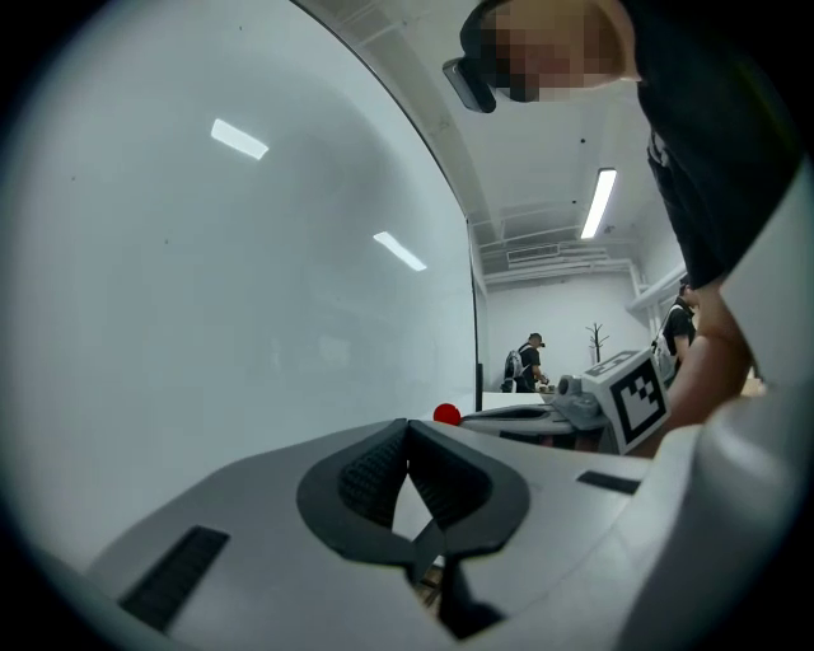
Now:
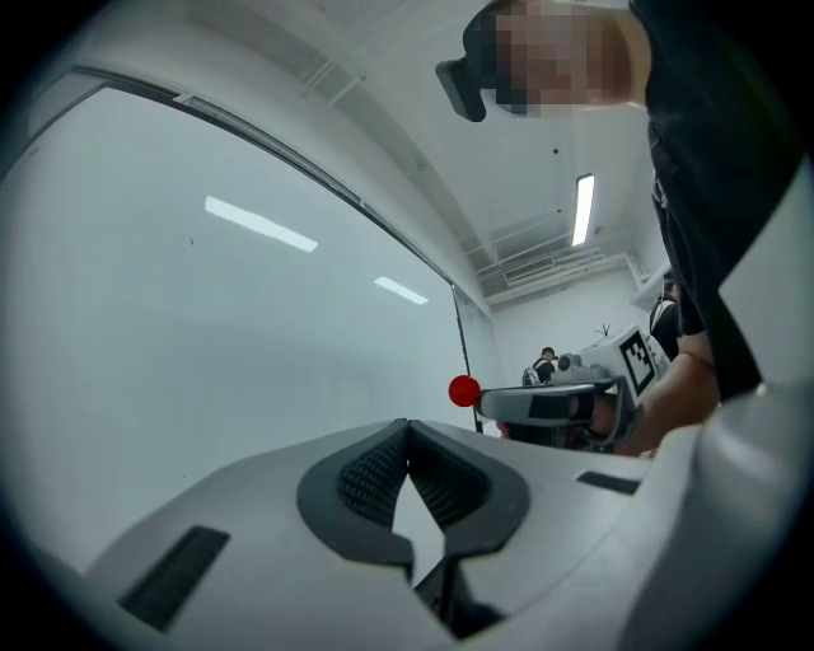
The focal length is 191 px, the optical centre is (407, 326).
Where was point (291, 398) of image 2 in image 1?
[279, 174]
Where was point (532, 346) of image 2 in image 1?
[521, 331]
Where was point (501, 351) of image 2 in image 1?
[490, 331]
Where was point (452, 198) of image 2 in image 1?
[469, 165]
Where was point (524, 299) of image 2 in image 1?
[522, 284]
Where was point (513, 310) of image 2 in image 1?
[509, 293]
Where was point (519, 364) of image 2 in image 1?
[505, 346]
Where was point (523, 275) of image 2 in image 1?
[526, 258]
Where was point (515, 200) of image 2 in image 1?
[533, 180]
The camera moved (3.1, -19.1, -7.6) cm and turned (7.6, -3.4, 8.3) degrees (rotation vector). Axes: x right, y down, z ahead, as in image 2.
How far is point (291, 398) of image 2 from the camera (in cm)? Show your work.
In image 1: (279, 174)
Lens distortion: too large to triangulate
Depth ≈ 21.9 cm
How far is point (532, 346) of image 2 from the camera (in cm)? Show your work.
In image 1: (521, 331)
Lens distortion: too large to triangulate
Depth ≈ 331.8 cm
